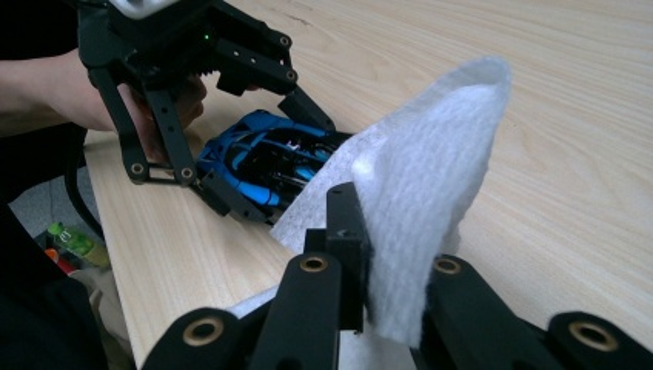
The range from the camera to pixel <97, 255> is 103 centimeters.
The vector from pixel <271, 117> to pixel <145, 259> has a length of 12 centimeters.
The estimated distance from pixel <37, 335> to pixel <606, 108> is 42 centimeters.
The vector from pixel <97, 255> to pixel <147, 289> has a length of 104 centimeters.
